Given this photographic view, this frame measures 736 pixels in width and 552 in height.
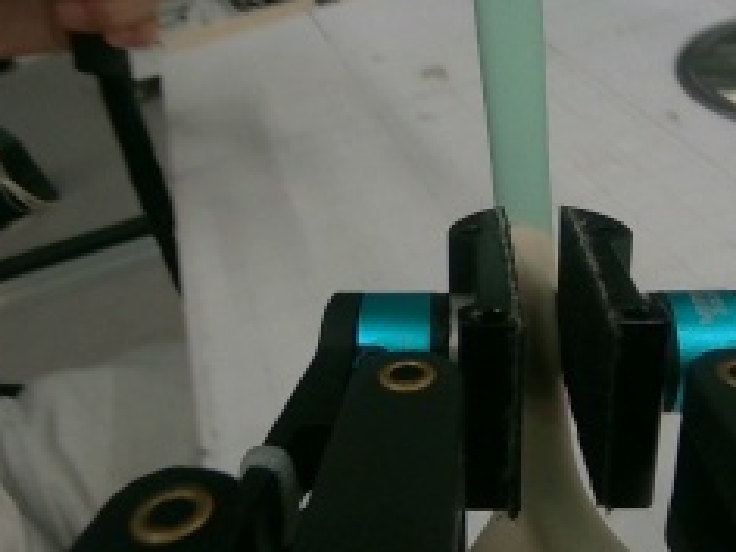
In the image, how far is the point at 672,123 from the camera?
1.092ft

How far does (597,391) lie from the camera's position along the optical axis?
78 mm

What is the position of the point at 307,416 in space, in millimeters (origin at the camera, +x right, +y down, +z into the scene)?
(-6, 15, 75)

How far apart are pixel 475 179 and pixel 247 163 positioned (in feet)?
0.445

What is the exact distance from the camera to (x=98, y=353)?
132.0 centimetres

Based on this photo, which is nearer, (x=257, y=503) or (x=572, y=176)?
(x=257, y=503)

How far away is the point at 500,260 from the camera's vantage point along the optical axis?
0.085 meters

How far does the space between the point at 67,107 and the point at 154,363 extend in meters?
2.130

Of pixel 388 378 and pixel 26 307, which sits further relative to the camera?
pixel 26 307

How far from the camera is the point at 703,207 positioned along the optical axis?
0.918 feet

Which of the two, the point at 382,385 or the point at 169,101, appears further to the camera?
the point at 169,101

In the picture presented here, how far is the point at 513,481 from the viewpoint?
3.02 inches

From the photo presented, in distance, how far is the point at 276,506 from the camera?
65 mm

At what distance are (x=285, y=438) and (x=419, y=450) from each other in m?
0.019

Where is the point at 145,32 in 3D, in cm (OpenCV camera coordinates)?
(-10.6, -11.8, 33.9)

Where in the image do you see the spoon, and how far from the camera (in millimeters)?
(509, 42), 114 millimeters

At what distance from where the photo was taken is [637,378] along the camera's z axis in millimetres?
72

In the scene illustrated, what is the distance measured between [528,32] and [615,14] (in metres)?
0.389
